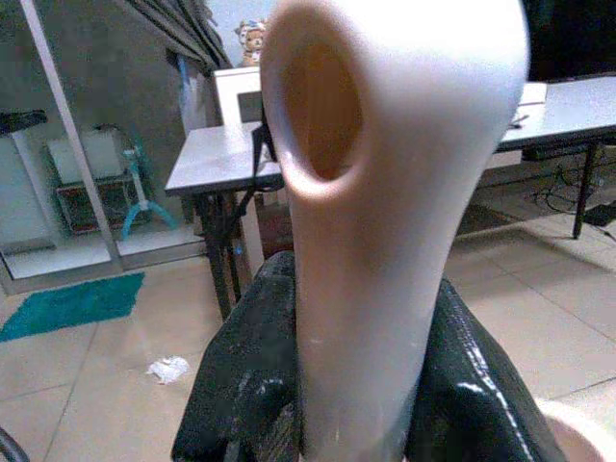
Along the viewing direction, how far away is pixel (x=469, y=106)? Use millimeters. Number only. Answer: 68
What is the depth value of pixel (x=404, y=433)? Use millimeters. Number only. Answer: 67
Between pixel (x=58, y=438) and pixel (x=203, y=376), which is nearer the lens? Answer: pixel (x=203, y=376)
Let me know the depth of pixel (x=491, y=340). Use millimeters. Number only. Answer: 64
